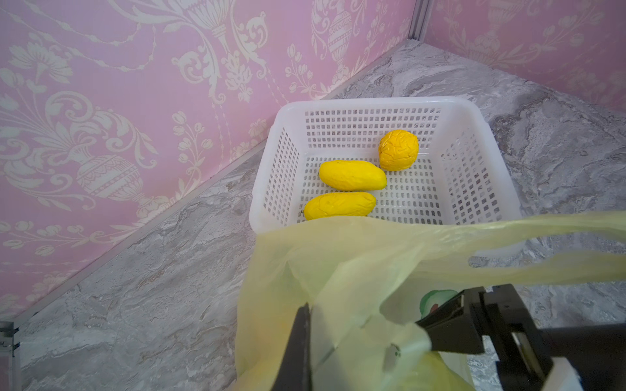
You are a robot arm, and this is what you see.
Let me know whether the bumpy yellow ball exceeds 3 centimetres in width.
yes
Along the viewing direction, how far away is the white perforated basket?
I'd say 40.4 centimetres.
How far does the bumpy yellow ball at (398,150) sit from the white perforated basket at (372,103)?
9.5 centimetres or so.
